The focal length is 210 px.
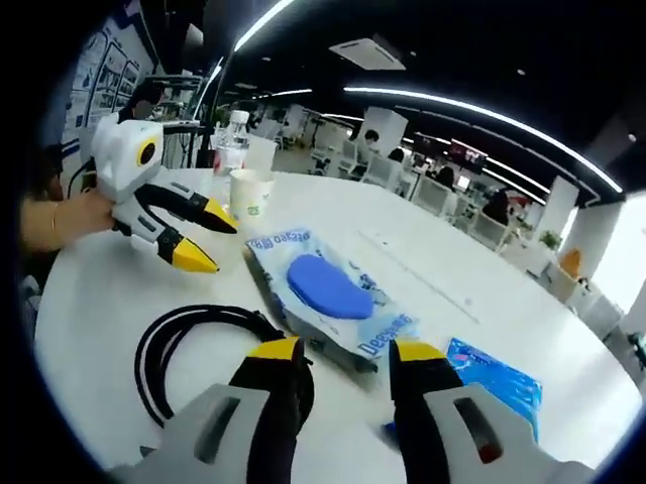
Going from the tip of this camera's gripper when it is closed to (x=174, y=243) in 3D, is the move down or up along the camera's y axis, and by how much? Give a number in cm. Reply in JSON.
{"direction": "up", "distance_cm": 5.7}

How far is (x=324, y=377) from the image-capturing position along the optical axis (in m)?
0.153

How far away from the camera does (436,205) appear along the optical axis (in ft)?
7.896

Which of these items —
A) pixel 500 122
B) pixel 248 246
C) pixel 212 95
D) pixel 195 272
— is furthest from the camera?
pixel 500 122

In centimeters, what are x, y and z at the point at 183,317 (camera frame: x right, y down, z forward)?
(-13.2, 5.9, 13.3)

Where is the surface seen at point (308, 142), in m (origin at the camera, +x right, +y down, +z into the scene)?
(-0.907, -2.666, 5.048)

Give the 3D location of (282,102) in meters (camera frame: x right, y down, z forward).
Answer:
(-1.604, -3.753, 4.529)

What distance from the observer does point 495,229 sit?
202.0cm

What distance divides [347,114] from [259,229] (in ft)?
18.429

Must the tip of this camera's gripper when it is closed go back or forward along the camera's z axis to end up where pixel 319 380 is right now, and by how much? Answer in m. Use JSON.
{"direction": "forward", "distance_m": 0.021}

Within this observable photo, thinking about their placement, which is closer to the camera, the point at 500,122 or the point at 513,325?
the point at 513,325

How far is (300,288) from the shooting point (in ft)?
0.689

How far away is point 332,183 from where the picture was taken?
0.823 metres

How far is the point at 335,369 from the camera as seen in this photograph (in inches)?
6.41

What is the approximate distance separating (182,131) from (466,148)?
11.524 ft

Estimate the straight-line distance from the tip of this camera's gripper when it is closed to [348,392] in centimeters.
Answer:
6.7

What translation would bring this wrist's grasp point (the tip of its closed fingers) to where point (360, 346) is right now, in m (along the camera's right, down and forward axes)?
(0.003, 0.027, 0.034)

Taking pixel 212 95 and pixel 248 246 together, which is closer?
pixel 248 246

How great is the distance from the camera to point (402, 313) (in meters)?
0.226

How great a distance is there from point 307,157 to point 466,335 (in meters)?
5.061

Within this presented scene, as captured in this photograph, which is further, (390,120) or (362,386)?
(390,120)

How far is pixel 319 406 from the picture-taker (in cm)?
12.7

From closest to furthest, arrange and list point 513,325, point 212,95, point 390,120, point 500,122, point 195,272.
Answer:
point 195,272 < point 513,325 < point 212,95 < point 500,122 < point 390,120

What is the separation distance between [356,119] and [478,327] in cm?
561.3

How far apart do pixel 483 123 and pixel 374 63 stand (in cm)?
281.1

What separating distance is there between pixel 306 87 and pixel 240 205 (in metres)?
5.875

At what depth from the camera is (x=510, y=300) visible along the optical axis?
0.386 metres
